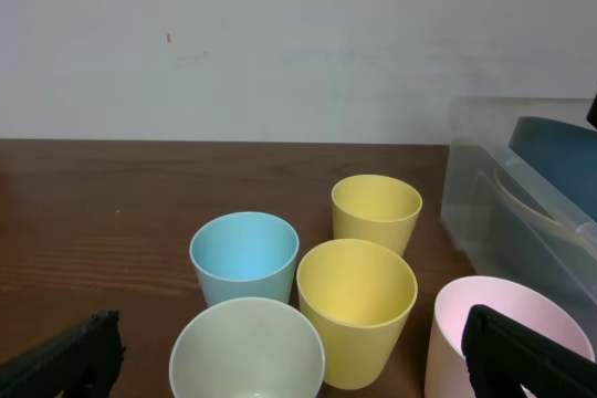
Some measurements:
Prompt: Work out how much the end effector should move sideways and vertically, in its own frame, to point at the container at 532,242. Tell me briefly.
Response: Move 170 millimetres right and 62 millimetres down.

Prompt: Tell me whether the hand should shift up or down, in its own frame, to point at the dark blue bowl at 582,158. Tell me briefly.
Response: Move down.

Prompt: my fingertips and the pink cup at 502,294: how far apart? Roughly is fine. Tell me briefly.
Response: 190 millimetres.

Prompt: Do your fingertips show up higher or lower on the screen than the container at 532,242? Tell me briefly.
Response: The fingertips are lower in the picture.

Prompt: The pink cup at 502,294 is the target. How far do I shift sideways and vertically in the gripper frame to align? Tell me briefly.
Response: Move the gripper 137 millimetres right and 80 millimetres down.

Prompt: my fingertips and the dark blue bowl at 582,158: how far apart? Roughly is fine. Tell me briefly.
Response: 422 millimetres.

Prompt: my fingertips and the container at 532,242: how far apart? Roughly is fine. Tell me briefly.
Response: 227 millimetres.

